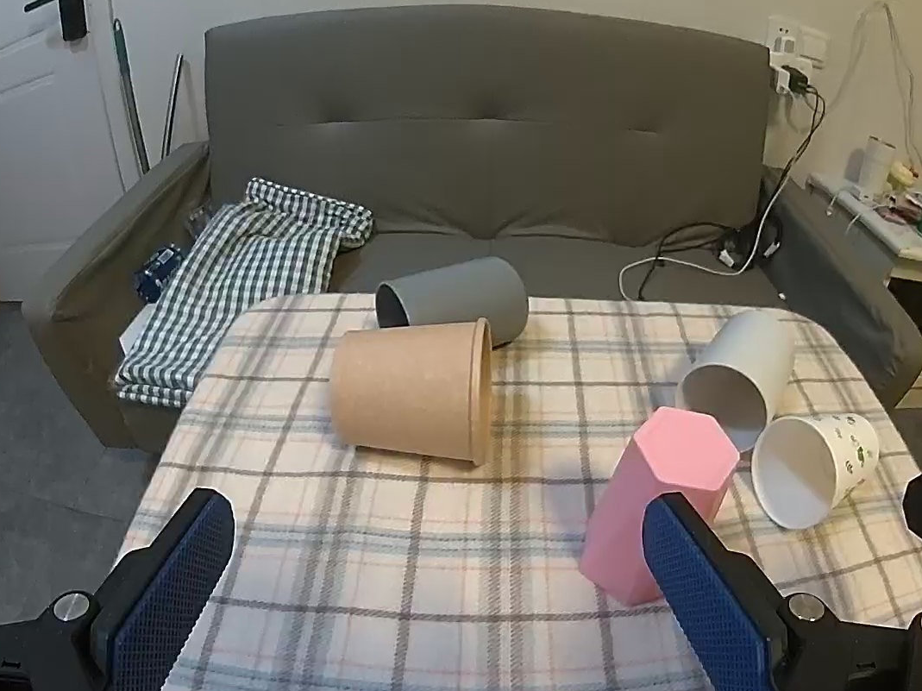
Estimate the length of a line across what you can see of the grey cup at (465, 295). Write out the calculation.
True size ≈ 11.2 cm
Edge pixels: (381, 282), (528, 306)
Apparent size = √((528 - 381)² + (306 - 282)²) = 149 px
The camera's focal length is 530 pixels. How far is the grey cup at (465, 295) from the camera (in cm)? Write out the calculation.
Distance = focal length × true size / apparent size = 530 × 11.2 / 149 = 39.8 cm
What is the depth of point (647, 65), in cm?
84.0
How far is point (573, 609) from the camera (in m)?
0.251
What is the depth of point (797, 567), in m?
0.253
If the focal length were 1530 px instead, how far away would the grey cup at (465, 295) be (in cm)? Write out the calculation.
Distance = focal length × true size / apparent size = 1530 × 11.2 / 149 = 115.0 cm
